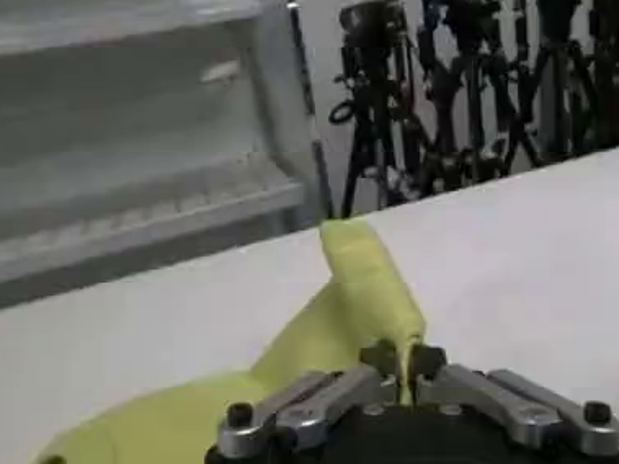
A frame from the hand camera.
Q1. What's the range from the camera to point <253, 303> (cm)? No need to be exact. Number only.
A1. 48

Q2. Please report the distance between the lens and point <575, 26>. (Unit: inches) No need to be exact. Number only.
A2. 54

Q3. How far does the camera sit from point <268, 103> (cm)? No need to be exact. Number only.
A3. 135

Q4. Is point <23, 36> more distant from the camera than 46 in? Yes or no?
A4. No

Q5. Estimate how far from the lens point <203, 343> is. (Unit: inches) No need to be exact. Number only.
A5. 17

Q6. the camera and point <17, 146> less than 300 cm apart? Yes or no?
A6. Yes

